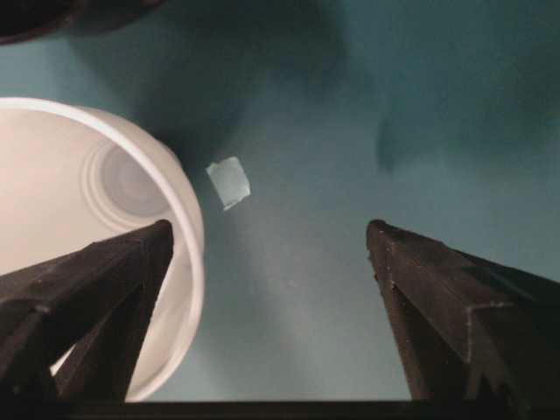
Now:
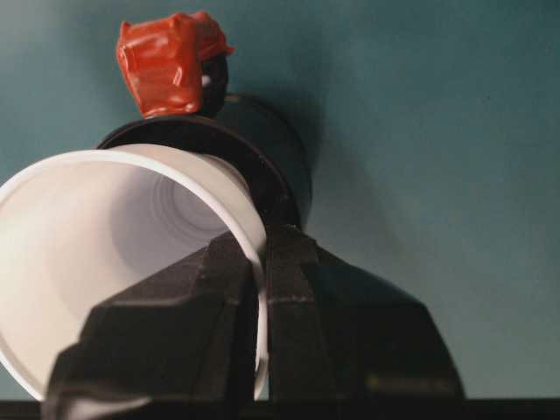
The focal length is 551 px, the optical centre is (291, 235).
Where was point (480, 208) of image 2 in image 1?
out of view
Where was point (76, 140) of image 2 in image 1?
out of view
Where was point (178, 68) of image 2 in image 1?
out of view
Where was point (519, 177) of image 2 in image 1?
out of view
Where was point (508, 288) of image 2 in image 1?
[474, 67]
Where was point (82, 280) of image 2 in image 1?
out of view
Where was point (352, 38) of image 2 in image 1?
out of view
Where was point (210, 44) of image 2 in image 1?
out of view
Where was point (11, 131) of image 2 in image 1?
out of view
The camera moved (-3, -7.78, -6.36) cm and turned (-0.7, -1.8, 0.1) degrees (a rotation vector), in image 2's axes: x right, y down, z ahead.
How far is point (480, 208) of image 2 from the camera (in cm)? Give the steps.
In image 1: out of view, so can't triangulate
Depth ≈ 22.1 cm
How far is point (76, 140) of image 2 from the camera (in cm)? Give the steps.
In image 1: out of view, so can't triangulate
Depth ≈ 23.0 cm
